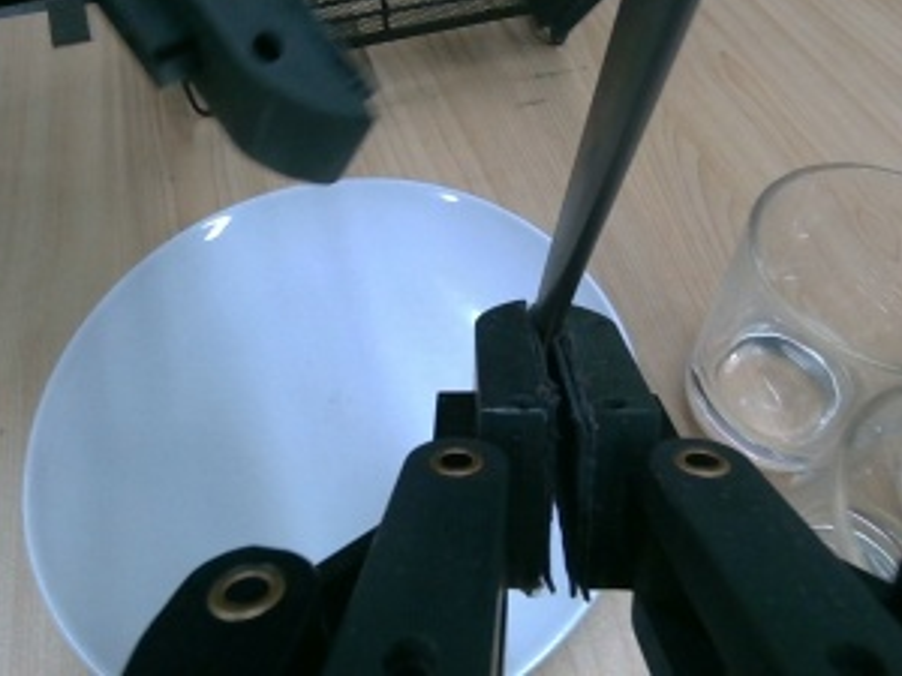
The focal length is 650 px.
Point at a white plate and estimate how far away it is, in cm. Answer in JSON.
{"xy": [260, 362], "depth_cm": 24.3}
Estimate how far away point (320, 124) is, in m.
0.076
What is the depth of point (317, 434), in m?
0.229
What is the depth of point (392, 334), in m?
0.251
